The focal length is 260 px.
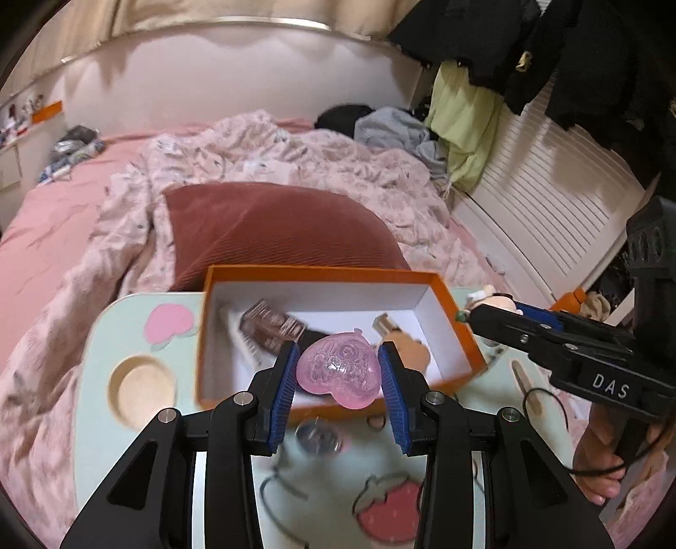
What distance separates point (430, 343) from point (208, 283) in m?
0.247

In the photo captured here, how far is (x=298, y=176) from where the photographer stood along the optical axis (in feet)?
1.736

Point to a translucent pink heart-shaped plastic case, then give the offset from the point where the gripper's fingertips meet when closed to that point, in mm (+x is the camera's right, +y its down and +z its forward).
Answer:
(336,370), offset (0, 9, -5)

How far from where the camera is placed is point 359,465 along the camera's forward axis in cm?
18.1

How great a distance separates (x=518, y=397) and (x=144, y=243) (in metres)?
0.675

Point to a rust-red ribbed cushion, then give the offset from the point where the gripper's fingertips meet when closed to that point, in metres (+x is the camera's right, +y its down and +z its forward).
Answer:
(271, 224), offset (-0.074, -0.102, 0.156)

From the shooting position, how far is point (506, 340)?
11.7 cm

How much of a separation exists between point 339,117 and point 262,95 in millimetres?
372

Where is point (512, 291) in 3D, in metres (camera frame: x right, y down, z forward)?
(0.574, 0.027, 0.707)

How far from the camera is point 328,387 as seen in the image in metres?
0.122

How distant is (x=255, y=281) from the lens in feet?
0.767

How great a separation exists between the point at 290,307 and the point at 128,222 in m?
0.412

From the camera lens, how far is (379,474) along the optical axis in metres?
0.177

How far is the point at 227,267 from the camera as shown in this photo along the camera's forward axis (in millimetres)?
215

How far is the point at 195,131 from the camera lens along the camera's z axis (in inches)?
34.55

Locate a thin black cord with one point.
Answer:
(553, 394)

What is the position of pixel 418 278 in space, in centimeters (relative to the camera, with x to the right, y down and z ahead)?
(9.1, -0.5, 28.0)

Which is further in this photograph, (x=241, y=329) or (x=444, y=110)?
(x=444, y=110)

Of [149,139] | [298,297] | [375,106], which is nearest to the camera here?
[298,297]

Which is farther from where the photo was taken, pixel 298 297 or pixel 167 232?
pixel 167 232
